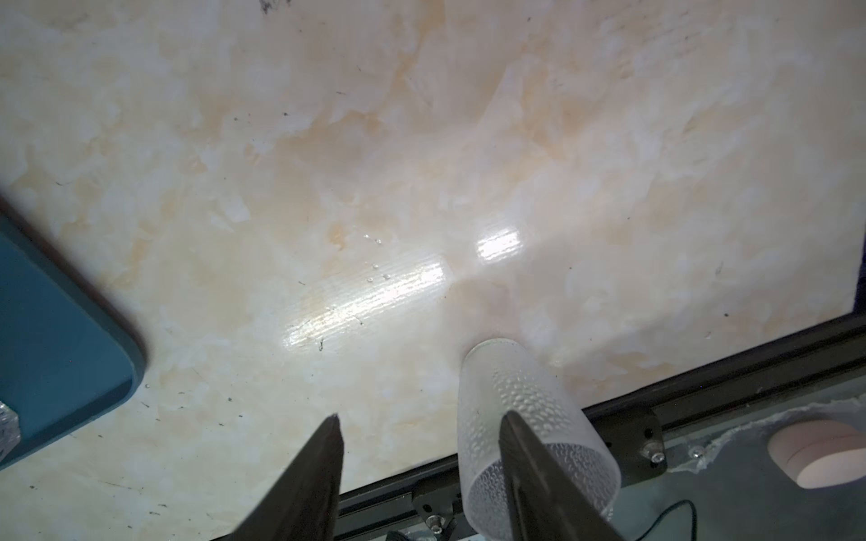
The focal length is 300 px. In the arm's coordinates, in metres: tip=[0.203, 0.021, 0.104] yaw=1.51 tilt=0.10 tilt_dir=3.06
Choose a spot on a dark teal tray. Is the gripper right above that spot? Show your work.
Dark teal tray: pixel (70, 359)
Spot straight below the gripper: (417, 283)
Offset right in the picture ≈ -0.219 m
Offset up in the picture ≈ -0.045 m
Picture right, in the arm's axes = (cos(yaw), sin(yaw)) = (cos(1.51), sin(1.51)) = (0.061, 0.998)
Picture up, in the arm's axes = (-sin(yaw), cos(yaw)) = (-0.998, 0.061)
Move = offset right × picture right + offset up × picture up = -0.219 × (0.061, 0.998) + (-0.045) × (-0.998, 0.061) = (0.032, -0.221) m
Goal = tip + move = (0.203, 0.021) + (0.032, -0.221) = (0.235, -0.200) m
Length of the move = √(0.032² + (-0.221)²) = 0.223 m
Lined up (within 0.02 m)? 0.223 ≥ 0.02, so no
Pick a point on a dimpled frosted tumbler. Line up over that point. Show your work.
Dimpled frosted tumbler: pixel (506, 382)
Spot straight below the gripper: (417, 283)
Offset right in the picture ≈ 0.048 m
Offset up in the picture ≈ -0.037 m
Picture right, in the arm's axes = (cos(yaw), sin(yaw)) = (cos(1.51), sin(1.51)) = (0.061, 0.998)
Picture up, in the arm's axes = (-sin(yaw), cos(yaw)) = (-0.998, 0.061)
Move = offset right × picture right + offset up × picture up = 0.048 × (0.061, 0.998) + (-0.037) × (-0.998, 0.061) = (0.040, 0.046) m
Goal = tip + move = (0.203, 0.021) + (0.040, 0.046) = (0.243, 0.067) m
Length of the move = √(0.040² + 0.046²) = 0.061 m
Already lined up (within 0.02 m)? 0.061 ≥ 0.02, so no
